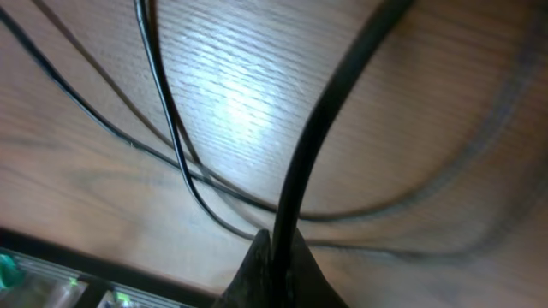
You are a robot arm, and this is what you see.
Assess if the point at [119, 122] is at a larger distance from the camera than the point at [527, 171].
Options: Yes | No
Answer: Yes
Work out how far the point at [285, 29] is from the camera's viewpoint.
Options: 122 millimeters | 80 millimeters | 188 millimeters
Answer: 122 millimeters
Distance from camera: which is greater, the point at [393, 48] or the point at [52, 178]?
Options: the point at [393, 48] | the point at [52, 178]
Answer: the point at [52, 178]
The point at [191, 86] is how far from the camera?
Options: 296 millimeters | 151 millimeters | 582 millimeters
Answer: 151 millimeters
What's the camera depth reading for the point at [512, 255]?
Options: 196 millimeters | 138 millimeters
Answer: 196 millimeters
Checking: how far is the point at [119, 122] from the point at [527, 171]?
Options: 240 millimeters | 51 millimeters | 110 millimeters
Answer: 240 millimeters
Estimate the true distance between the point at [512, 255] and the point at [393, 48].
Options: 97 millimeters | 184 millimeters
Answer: 184 millimeters
